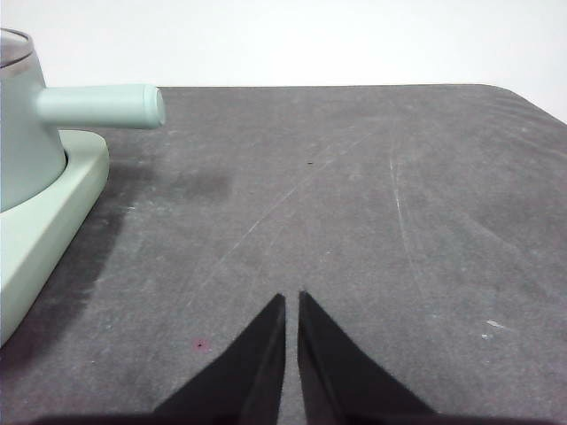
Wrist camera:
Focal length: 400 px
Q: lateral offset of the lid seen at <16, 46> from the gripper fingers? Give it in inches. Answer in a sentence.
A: For the fingers to line up with the lid seen at <16, 46>, the hand should shift 7.4 in left.
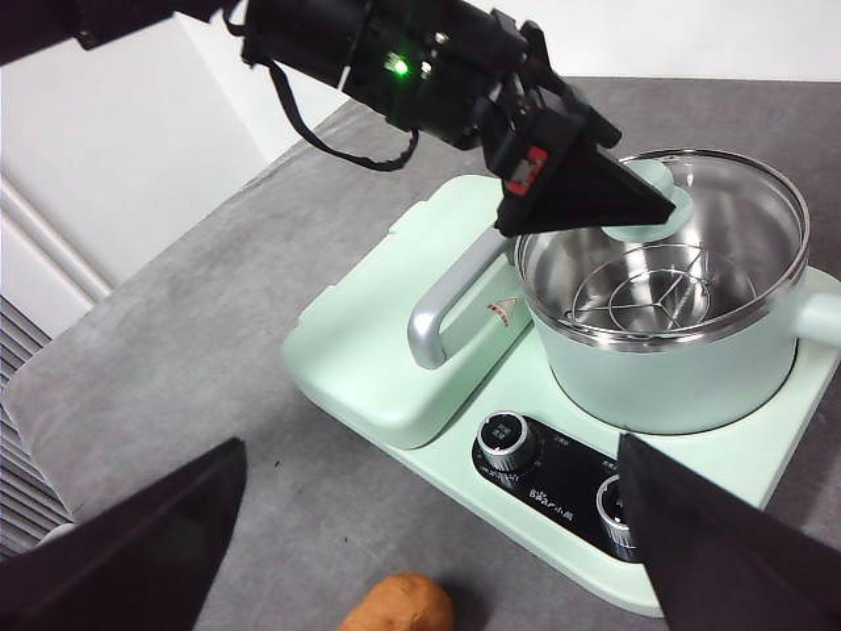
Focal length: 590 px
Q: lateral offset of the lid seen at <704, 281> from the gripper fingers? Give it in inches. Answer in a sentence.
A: For the fingers to line up with the lid seen at <704, 281>, the hand should shift 6.7 in right.
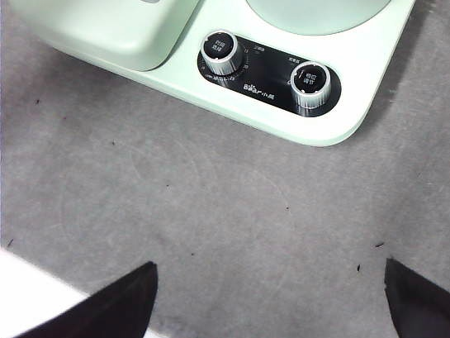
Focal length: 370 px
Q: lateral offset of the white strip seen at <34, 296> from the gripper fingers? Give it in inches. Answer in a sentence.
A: For the fingers to line up with the white strip seen at <34, 296>, the hand should shift 9.1 in left.
